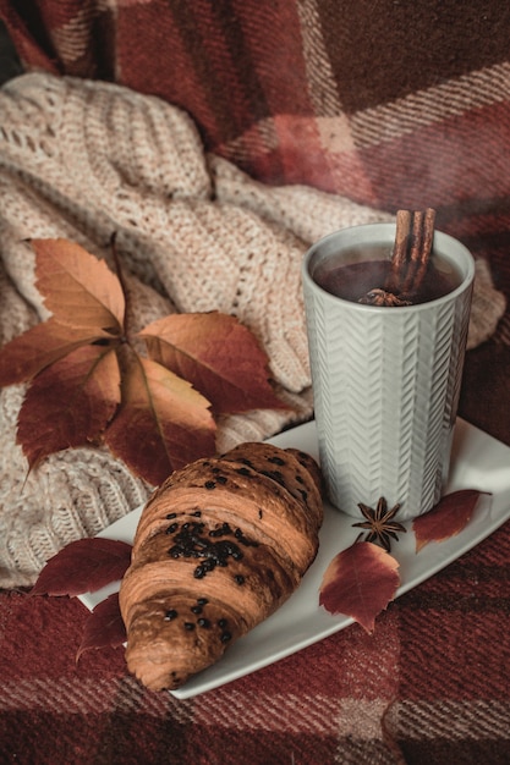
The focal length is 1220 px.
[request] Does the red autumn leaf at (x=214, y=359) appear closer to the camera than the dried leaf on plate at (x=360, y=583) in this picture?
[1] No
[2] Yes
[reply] [1]
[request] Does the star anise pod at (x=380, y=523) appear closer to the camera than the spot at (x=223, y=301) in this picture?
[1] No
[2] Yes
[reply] [2]
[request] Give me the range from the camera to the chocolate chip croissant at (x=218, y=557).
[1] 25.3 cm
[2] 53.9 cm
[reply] [2]
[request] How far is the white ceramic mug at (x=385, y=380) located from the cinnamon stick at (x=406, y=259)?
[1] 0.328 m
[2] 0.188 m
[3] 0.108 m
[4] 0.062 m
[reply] [4]
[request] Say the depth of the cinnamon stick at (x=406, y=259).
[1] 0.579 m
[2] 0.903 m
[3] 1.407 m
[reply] [1]
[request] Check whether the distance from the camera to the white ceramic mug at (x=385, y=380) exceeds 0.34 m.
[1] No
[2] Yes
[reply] [2]
